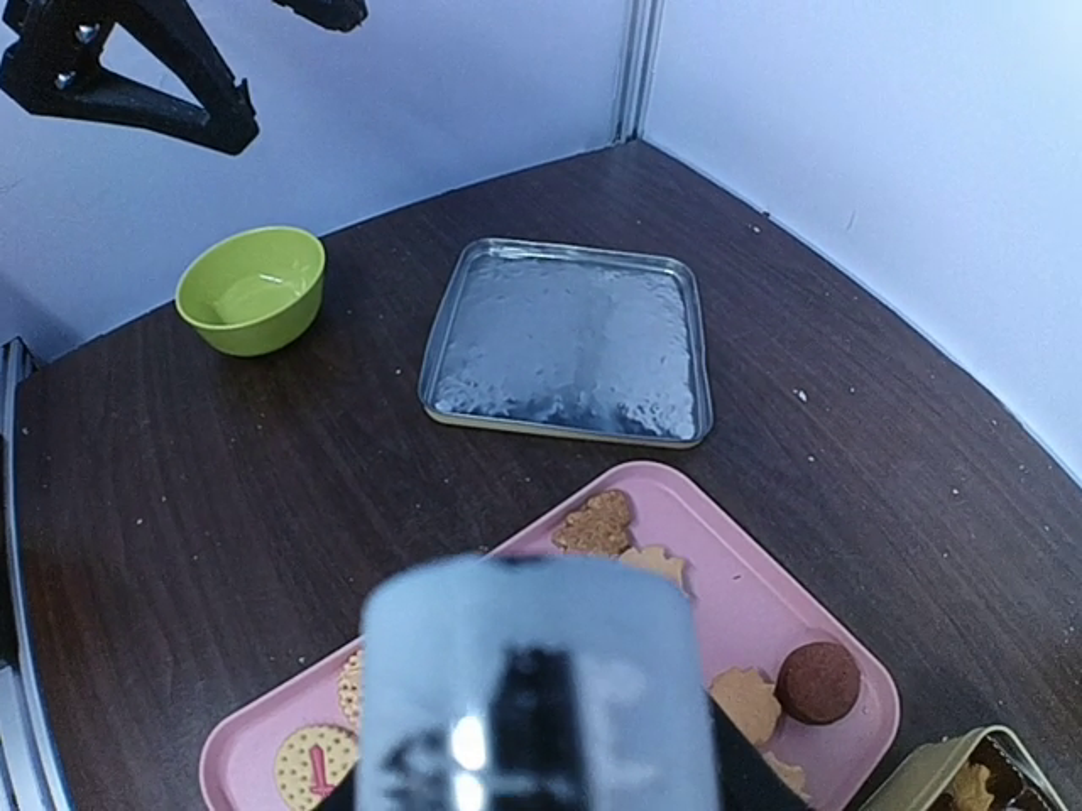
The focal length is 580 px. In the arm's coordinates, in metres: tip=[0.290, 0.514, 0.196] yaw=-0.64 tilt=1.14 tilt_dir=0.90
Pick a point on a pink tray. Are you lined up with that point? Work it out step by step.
Pink tray: at (753, 612)
Spot straight below the gripper: (532, 778)
Gap right in the picture ≈ 0.116 m
Gap up in the picture ≈ 0.082 m
Picture right, in the arm's axes = (cos(yaw), sin(yaw)) = (cos(-0.64), sin(-0.64)) = (0.802, -0.597)
Picture up, in the arm's axes = (-sin(yaw), cos(yaw)) = (0.597, 0.802)
Move = gap right × picture right + gap up × picture up = 0.116 × (0.802, -0.597) + 0.082 × (0.597, 0.802) = (0.142, -0.003) m
Goal = tip + move = (0.290, 0.514) + (0.142, -0.003) = (0.432, 0.511) m
Length of the move = √(0.142² + (-0.003)²) = 0.142 m
Lined up (within 0.02 m)? 0.142 ≥ 0.02, so no
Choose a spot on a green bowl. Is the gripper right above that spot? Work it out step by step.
Green bowl: at (249, 294)
Spot straight below the gripper: (532, 778)
Gap right in the picture ≈ -0.224 m
Gap up in the picture ≈ 0.304 m
Picture right, in the arm's axes = (cos(yaw), sin(yaw)) = (cos(-0.64), sin(-0.64)) = (0.802, -0.597)
Picture up, in the arm's axes = (-sin(yaw), cos(yaw)) = (0.597, 0.802)
Move = gap right × picture right + gap up × picture up = -0.224 × (0.802, -0.597) + 0.304 × (0.597, 0.802) = (0.002, 0.378) m
Goal = tip + move = (0.290, 0.514) + (0.002, 0.378) = (0.292, 0.892) m
Length of the move = √(0.002² + 0.378²) = 0.378 m
Lined up (within 0.02 m)? 0.378 ≥ 0.02, so no
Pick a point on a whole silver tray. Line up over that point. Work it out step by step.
Whole silver tray: at (558, 338)
Spot straight below the gripper: (532, 778)
Gap right in the picture ≈ 0.014 m
Gap up in the picture ≈ 0.278 m
Picture right, in the arm's axes = (cos(yaw), sin(yaw)) = (cos(-0.64), sin(-0.64)) = (0.802, -0.597)
Picture up, in the arm's axes = (-sin(yaw), cos(yaw)) = (0.597, 0.802)
Move = gap right × picture right + gap up × picture up = 0.014 × (0.802, -0.597) + 0.278 × (0.597, 0.802) = (0.177, 0.215) m
Goal = tip + move = (0.290, 0.514) + (0.177, 0.215) = (0.467, 0.729) m
Length of the move = √(0.177² + 0.215²) = 0.278 m
Already lined up (within 0.02 m)? 0.278 ≥ 0.02, so no
